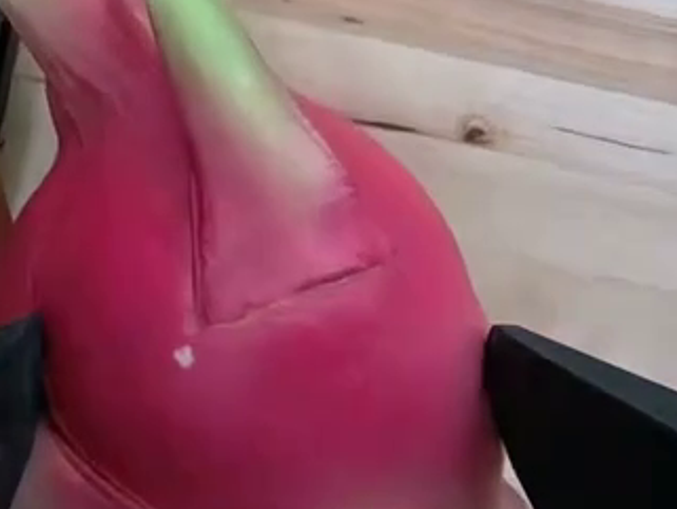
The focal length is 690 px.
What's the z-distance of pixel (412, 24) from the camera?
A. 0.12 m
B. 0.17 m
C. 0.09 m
B
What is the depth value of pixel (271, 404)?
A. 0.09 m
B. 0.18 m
A
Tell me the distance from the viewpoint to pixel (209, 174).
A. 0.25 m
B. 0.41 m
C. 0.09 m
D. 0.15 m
C
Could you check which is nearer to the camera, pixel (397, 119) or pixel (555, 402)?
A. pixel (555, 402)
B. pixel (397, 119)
A
